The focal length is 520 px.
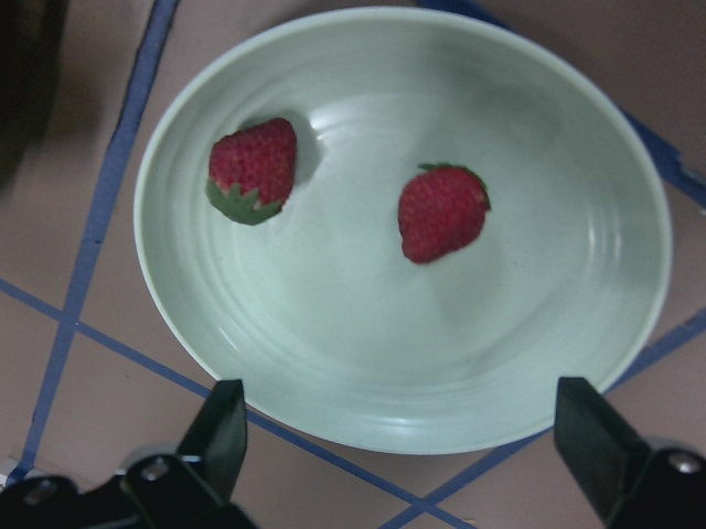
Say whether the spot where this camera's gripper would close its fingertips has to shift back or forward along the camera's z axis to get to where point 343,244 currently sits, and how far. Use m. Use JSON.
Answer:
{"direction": "forward", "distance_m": 0.052}

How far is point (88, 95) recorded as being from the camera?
0.660 ft

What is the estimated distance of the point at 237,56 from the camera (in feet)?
0.504

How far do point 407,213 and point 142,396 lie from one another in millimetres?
215

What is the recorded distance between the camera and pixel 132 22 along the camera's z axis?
0.594 feet

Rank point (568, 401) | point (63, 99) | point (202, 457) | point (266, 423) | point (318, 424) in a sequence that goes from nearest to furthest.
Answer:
point (202, 457)
point (568, 401)
point (63, 99)
point (318, 424)
point (266, 423)

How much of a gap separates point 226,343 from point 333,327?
5.1cm

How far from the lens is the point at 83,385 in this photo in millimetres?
316

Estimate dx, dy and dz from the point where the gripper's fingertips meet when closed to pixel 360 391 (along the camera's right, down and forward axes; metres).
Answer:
(-0.012, 0.025, 0.094)

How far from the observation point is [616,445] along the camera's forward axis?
0.108 m

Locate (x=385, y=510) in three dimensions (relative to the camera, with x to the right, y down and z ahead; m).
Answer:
(0.015, 0.160, 0.332)

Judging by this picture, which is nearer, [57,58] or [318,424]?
[57,58]

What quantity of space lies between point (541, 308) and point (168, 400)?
8.74 inches

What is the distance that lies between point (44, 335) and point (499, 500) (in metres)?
0.280

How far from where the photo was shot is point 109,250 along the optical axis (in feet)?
0.809

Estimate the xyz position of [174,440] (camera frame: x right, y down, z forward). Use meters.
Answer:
(-0.120, 0.114, 0.331)

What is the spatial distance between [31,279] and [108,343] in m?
0.052

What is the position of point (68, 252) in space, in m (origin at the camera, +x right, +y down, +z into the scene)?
(-0.144, -0.005, 0.253)

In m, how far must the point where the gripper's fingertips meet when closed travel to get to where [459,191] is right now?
0.073

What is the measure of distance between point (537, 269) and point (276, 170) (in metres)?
0.106

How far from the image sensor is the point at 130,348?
0.941 ft

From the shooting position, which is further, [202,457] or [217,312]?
[217,312]

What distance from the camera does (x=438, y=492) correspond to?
1.013 feet

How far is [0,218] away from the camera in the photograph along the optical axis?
249 mm

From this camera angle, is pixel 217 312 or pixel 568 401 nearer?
pixel 568 401

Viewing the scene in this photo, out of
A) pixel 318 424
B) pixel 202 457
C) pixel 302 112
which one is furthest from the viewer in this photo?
pixel 318 424

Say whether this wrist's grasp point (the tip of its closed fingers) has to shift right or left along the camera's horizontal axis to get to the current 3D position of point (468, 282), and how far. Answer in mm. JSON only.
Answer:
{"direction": "right", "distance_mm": 32}
